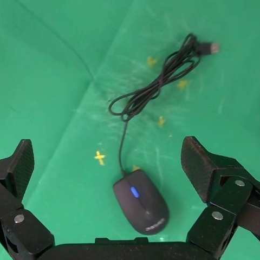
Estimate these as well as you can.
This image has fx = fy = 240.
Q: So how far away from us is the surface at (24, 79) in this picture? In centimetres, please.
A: about 27.2 centimetres
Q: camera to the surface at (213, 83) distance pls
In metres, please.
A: about 0.351 metres
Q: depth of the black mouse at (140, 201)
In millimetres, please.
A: about 342 millimetres
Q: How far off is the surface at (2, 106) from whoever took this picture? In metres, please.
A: about 0.271 metres
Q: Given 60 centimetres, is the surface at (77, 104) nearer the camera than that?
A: yes
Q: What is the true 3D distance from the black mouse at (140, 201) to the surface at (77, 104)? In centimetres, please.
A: about 16.3 centimetres
